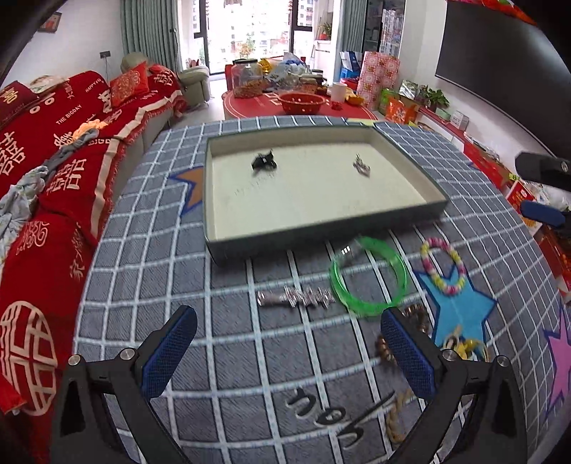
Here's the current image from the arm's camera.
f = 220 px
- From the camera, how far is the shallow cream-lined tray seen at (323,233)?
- about 20.0 centimetres
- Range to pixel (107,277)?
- about 18.1 centimetres
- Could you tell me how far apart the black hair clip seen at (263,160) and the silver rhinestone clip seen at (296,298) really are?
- about 18.7 centimetres
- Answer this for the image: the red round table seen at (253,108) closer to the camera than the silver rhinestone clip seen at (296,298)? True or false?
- false
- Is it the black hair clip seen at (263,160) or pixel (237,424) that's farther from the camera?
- the black hair clip seen at (263,160)
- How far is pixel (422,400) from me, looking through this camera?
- about 12.1 centimetres
